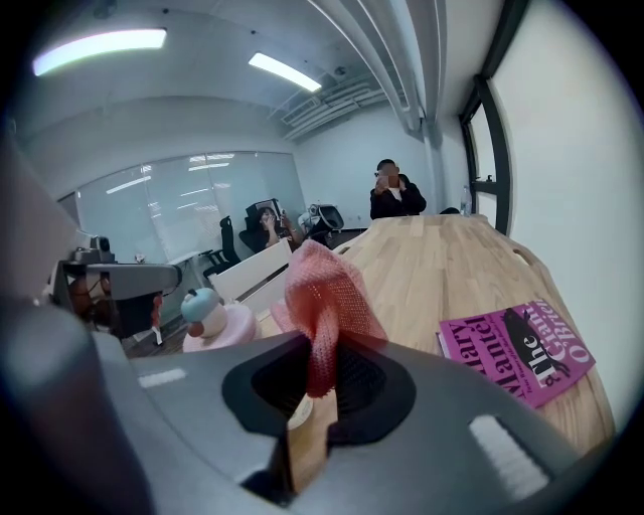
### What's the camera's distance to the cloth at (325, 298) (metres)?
0.092 m.

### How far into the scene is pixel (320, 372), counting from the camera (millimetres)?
81 mm.

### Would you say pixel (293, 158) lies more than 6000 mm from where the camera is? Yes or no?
No.

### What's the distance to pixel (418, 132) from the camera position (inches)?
82.8 in.

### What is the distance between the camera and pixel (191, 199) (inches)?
78.1 in.

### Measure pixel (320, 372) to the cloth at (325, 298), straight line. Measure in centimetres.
4.8 cm.

